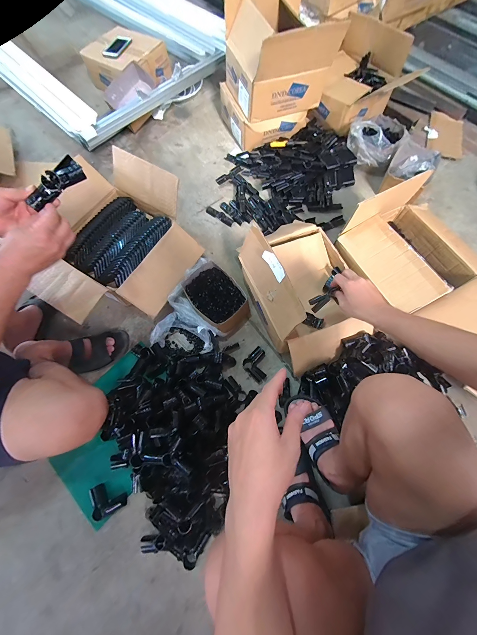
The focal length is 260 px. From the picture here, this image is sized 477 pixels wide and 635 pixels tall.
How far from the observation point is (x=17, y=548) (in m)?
0.660

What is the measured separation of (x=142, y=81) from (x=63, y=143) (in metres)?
0.452

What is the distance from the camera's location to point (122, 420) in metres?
0.679

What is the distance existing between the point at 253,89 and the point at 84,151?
0.783 meters

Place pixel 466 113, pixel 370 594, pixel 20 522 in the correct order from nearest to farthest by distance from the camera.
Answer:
1. pixel 370 594
2. pixel 20 522
3. pixel 466 113

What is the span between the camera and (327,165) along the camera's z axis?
1.004m

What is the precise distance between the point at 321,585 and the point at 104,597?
612mm

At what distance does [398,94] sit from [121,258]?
1.444 metres

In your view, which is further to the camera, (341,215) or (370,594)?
(341,215)

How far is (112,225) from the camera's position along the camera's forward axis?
2.927ft

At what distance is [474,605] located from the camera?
0.245 metres

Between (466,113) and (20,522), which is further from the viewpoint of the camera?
(466,113)

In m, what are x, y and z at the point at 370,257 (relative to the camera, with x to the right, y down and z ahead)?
(0.389, -0.177, 0.752)

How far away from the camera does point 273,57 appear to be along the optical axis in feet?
2.686

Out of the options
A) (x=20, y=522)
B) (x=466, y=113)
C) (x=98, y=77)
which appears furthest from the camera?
(x=98, y=77)

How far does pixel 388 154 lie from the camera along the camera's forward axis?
3.146 ft

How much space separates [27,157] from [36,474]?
1308mm

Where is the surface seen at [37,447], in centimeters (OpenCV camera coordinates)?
(-33.8, 21.9, 43.0)

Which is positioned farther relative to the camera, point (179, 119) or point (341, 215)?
point (179, 119)

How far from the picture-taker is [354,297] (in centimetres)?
55.8

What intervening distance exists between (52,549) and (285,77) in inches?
62.73

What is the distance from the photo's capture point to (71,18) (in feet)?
5.183

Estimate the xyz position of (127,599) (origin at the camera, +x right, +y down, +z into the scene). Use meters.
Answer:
(-0.266, 0.674, 0.611)
